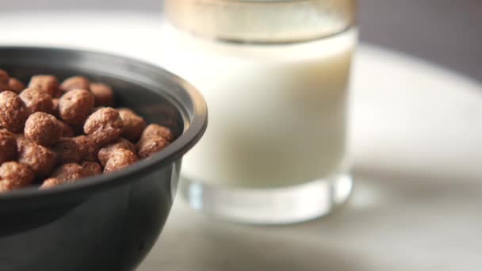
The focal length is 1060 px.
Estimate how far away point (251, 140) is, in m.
0.39
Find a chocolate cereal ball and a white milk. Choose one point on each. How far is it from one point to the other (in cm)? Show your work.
Chocolate cereal ball: pixel (104, 126), depth ≈ 34.4 cm
White milk: pixel (266, 108), depth ≈ 38.8 cm
Difference in the image plane ≈ 5.4 cm
Depth difference = 38.8 - 34.4 = 4.4 cm
Straight-line distance = sqrt(difference in the image plane^2 + depth difference^2) = sqrt(5.4^2 + 4.4^2) = 7.0 cm
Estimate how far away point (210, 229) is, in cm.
39.6
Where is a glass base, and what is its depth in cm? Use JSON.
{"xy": [269, 200], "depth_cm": 40.1}
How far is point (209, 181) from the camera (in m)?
0.40
